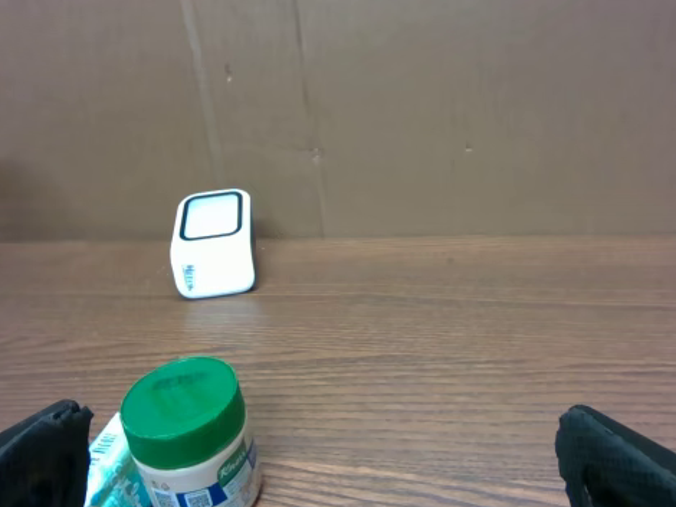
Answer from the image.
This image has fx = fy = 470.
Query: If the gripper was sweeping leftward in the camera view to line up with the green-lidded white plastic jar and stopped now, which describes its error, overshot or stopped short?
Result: stopped short
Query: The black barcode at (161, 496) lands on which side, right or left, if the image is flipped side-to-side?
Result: right
